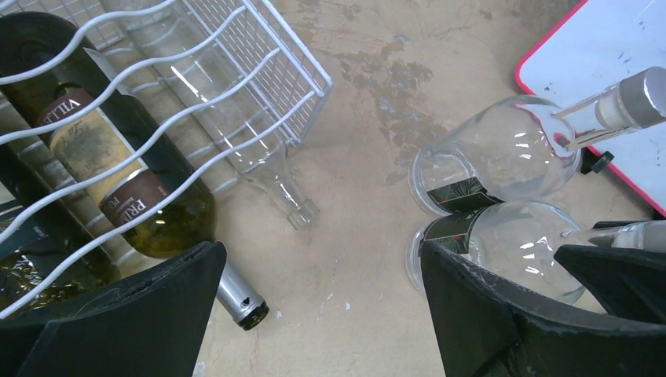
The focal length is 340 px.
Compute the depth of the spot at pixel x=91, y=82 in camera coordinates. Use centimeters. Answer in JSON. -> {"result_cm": 24.9}
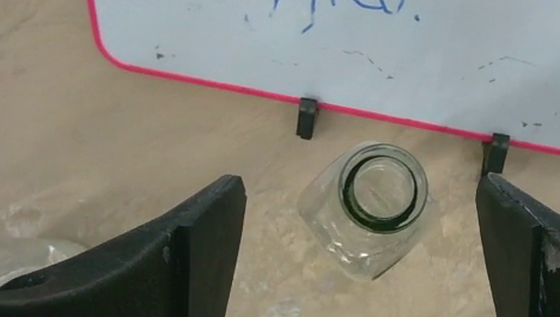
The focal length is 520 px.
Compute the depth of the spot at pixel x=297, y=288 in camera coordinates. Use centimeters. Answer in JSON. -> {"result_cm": 41.3}
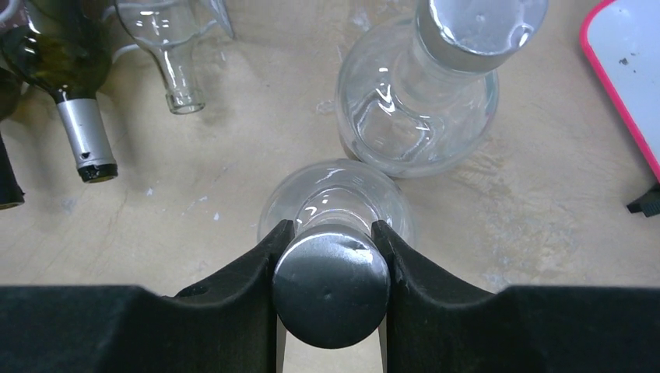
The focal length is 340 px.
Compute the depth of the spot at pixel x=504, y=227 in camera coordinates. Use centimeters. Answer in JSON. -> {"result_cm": 32.0}
